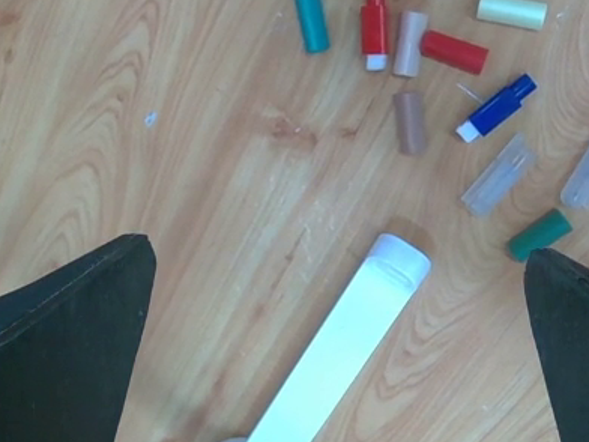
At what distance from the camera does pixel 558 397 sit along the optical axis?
12.5 centimetres

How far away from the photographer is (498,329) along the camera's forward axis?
333 millimetres

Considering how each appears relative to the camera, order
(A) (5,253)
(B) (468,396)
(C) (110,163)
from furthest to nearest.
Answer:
(A) (5,253) → (C) (110,163) → (B) (468,396)

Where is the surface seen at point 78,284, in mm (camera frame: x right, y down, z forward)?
(-37, 11, 115)

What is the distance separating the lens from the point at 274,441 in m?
0.365

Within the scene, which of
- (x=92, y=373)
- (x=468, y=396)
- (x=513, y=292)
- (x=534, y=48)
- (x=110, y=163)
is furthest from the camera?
(x=110, y=163)

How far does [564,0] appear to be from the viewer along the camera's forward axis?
284mm

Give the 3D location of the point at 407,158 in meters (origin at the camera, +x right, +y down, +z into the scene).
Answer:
(0.058, -0.032, 0.324)

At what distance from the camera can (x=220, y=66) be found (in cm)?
34.1

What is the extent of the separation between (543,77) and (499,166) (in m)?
0.047

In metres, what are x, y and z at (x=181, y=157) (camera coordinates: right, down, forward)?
(-0.062, -0.036, 0.361)

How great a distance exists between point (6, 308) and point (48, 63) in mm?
301

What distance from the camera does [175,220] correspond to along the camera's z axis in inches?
14.63

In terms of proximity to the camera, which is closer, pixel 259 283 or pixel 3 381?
pixel 3 381

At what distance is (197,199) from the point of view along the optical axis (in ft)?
1.194

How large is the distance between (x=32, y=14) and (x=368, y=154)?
205 millimetres

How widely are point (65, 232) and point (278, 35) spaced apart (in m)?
0.176

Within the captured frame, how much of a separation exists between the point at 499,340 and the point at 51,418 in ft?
0.893

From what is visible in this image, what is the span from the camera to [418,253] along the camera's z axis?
0.311 metres

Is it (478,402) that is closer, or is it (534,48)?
(534,48)

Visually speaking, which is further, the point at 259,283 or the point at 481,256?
the point at 259,283

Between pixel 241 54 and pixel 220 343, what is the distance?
16.4 centimetres

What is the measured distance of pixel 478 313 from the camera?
334mm
